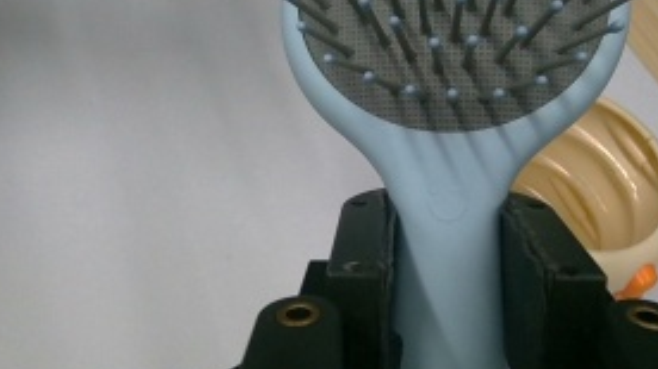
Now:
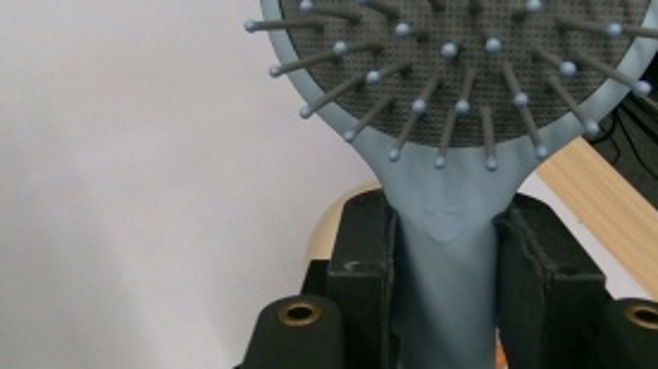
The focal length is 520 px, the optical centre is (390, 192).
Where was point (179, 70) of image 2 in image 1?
out of view
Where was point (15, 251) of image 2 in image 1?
[163, 125]
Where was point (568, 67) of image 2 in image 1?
moved
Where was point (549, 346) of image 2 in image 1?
on the gripper
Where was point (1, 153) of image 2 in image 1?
[146, 31]
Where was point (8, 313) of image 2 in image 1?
[160, 180]
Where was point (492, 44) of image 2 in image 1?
moved
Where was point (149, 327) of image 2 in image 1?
[282, 208]
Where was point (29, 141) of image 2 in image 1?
[171, 21]
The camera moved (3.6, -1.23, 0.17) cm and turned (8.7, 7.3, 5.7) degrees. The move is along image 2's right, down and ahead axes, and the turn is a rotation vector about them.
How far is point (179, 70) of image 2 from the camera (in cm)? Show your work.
In image 1: out of view, so can't triangulate
Estimated depth ≈ 40.3 cm
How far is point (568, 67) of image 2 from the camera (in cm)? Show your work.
In image 1: it moved, so can't triangulate
Estimated depth ≈ 7.0 cm
